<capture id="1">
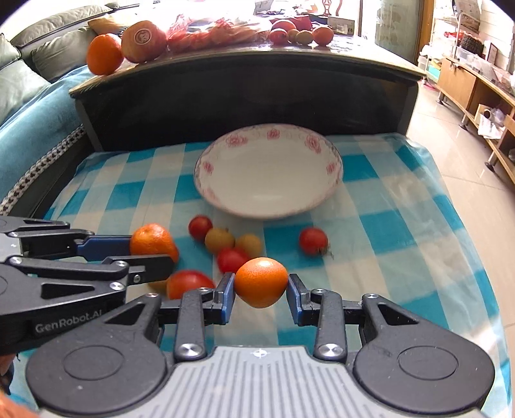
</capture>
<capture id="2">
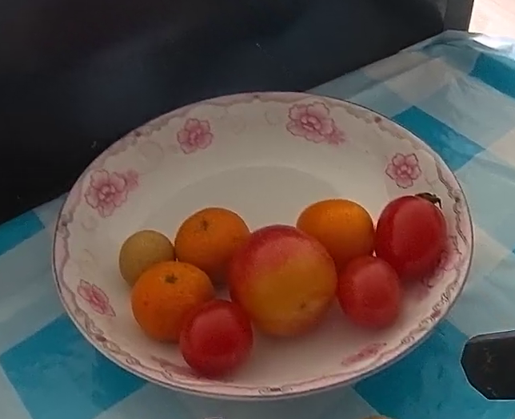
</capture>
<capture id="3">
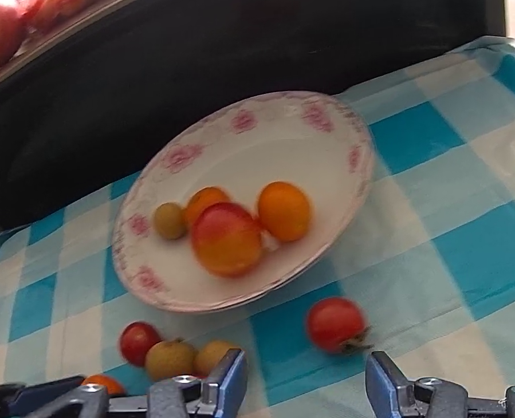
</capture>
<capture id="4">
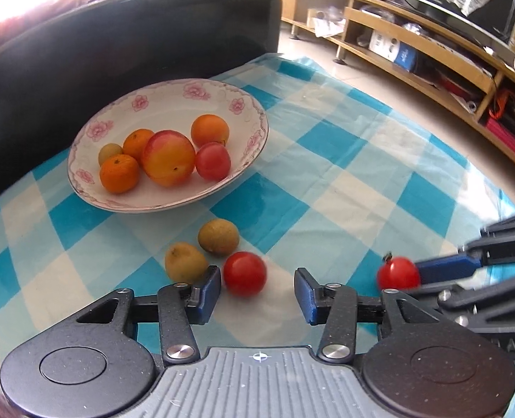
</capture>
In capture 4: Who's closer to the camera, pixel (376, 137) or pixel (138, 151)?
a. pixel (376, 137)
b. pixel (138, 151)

b. pixel (138, 151)

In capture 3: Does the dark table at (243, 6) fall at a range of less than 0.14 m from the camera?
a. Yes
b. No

b. No

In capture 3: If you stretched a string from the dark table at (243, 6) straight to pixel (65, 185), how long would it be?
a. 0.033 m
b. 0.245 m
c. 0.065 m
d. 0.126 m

b. 0.245 m

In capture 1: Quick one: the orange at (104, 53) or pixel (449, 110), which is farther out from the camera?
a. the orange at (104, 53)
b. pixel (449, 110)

b. pixel (449, 110)

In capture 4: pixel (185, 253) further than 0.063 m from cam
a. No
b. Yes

b. Yes

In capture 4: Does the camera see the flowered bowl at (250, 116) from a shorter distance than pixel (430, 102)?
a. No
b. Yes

b. Yes

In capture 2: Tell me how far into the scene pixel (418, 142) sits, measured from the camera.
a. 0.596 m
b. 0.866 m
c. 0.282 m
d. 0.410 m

c. 0.282 m

